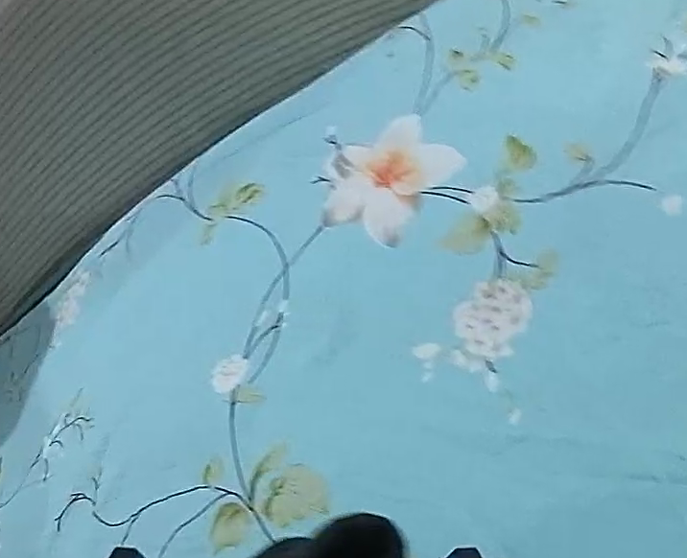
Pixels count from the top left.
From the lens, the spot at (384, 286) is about 0.351 m away.
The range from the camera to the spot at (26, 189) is 0.586 m.
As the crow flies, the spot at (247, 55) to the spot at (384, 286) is 0.285 m.
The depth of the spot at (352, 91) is 0.477 m.
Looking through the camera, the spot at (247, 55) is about 0.510 m away.
